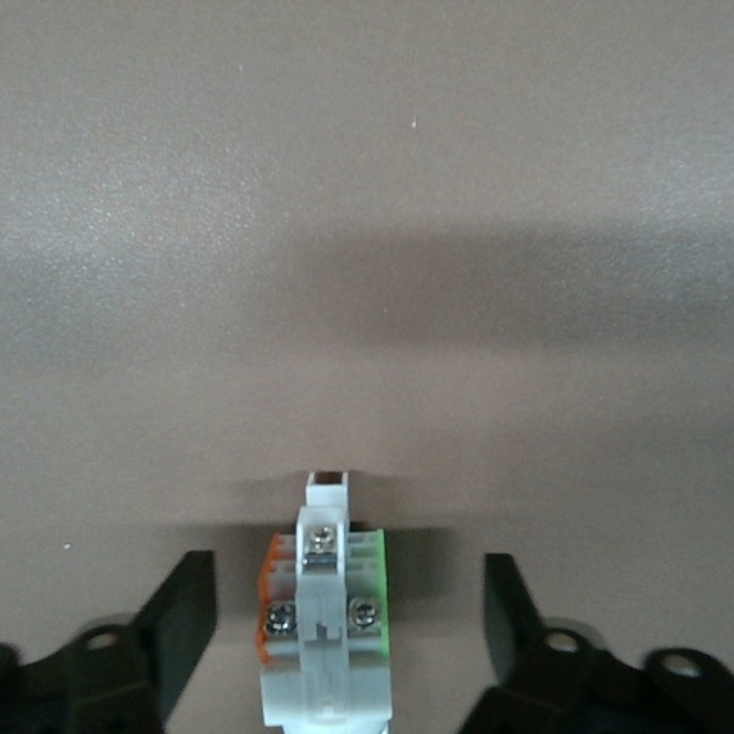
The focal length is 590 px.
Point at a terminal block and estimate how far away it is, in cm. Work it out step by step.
Position in the image: (321, 635)
Opposite edges: (262, 606), (385, 601)
Apparent size = √((385 - 262)² + (606 - 601)²) = 123 px
True size ≈ 2.9 cm
Depth = focal length · true size / apparent size = 590 · 2.9 / 123 = 13.9 cm
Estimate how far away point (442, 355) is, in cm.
15.7
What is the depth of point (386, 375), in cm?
15.8
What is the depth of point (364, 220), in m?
0.150
